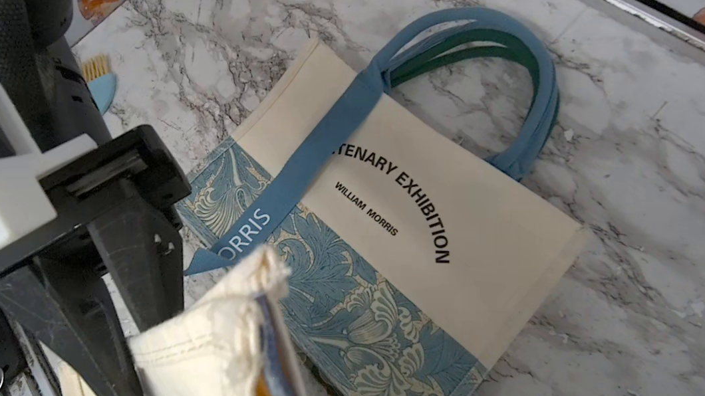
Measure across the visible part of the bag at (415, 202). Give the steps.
Actual span ~ 34.3 cm
Endpoints: (280, 80), (535, 310)
Apparent span = sqrt((535 - 280)**2 + (310 - 80)**2) = 343 px
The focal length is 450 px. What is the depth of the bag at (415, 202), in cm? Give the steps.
Depth = focal length * actual span / apparent span = 450 * 34.3 / 343 = 45.0 cm
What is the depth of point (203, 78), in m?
0.59
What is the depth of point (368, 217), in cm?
45.9
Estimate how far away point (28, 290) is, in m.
0.16
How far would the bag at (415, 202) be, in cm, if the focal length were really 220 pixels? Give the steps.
Depth = focal length * actual span / apparent span = 220 * 34.3 / 343 = 22.0 cm
